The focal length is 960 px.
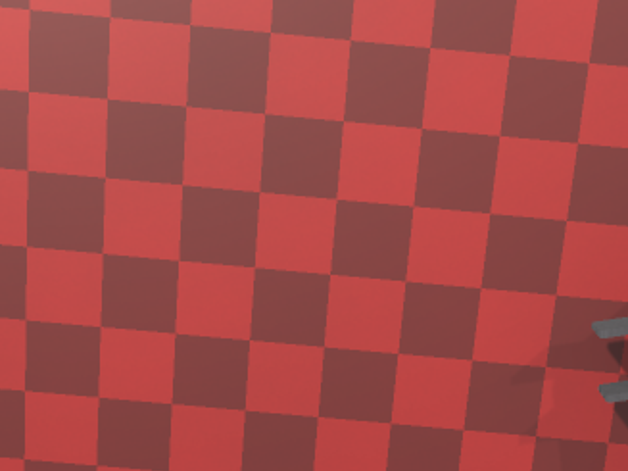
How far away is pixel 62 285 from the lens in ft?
0.63

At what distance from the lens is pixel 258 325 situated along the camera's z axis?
0.625 ft

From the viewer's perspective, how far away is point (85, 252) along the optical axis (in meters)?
0.19

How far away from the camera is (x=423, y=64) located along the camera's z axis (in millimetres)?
180

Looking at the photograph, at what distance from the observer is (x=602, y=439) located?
191 millimetres

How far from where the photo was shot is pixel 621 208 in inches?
7.18

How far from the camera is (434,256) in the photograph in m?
0.19

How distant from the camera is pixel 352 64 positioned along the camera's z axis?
18.1 cm
